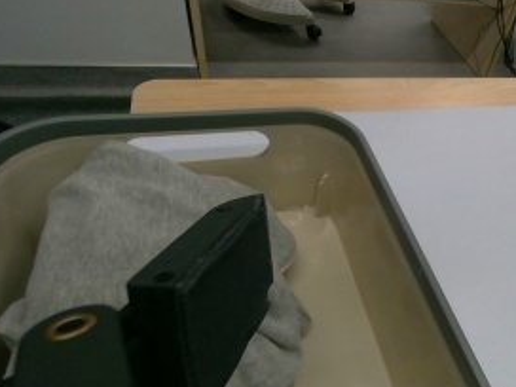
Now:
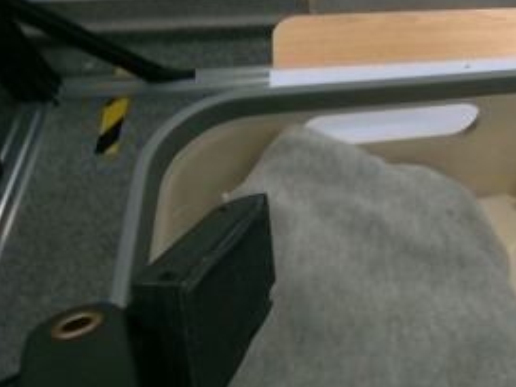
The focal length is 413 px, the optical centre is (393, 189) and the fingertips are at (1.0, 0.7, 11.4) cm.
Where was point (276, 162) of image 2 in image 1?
[92, 164]
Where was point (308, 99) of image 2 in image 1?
[127, 123]
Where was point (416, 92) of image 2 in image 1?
[211, 120]
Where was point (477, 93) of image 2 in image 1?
[262, 123]
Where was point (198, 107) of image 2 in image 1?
[26, 125]
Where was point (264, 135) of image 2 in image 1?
[89, 149]
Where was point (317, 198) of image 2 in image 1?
[120, 185]
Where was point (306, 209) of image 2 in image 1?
[110, 192]
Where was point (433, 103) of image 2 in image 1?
[226, 129]
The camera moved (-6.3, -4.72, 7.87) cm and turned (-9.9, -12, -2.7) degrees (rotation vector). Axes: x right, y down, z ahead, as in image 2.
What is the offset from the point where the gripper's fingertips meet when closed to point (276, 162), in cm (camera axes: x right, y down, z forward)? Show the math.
Same point in image 1: (92, 164)
Lens distortion: small
With the camera's turn undone = (92, 164) rotated by (9.9, 12, 2.7) degrees = (206, 87)
Disparity in y = 87 - 162 = -75 px
Pixels from centre = 87 - 189 = -102 px
Depth = (focal length × move down - pixels from centre × move ahead) / disparity = (413 × (-4.72) - (-102) × 7.87) / (-75) = (-1949.36 - (-802.74)) / (-75) = -1146.62 / (-75) = 15.3 cm
Right of the camera = (x - centre x) × depth / focal length = (276 - 393) × 15.3 / 413 = -4.3 cm
Down from the camera = (y - centre y) × depth / focal length = (162 - 189) × 15.3 / 413 = -1.0 cm
Offset = (right, down, depth) - fingertips = (-4.3, -1.0, 15.3) - (1.0, 0.7, 11.4) = (-5.3, -1.7, 3.9) cm
Between the fingers? no
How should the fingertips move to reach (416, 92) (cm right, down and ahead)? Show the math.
Same point in image 1: (211, 120)
Lens distortion: small
With the camera's turn undone = (211, 120) rotated by (9.9, 12, 2.7) degrees = (306, 44)
Disparity in x = 306 - 416 = -110 px
Pixels from centre = 306 - 393 = -87 px
Depth = (focal length × move right - pixels from centre × move ahead) / disparity = (413 × (-6.3) - (-87) × 7.87) / (-110) = (-2601.9 - (-684.69)) / (-110) = -1917.21 / (-110) = 17.4 cm
Right of the camera = (x - centre x) × depth / focal length = (416 - 393) × 17.4 / 413 = 1.0 cm
Down from the camera = (y - centre y) × depth / focal length = (92 - 189) × 17.4 / 413 = -4.1 cm
Offset = (right, down, depth) - fingertips = (1.0, -4.1, 17.4) - (1.0, 0.7, 11.4) = (0.0, -4.8, 6.0) cm
Between the fingers? no
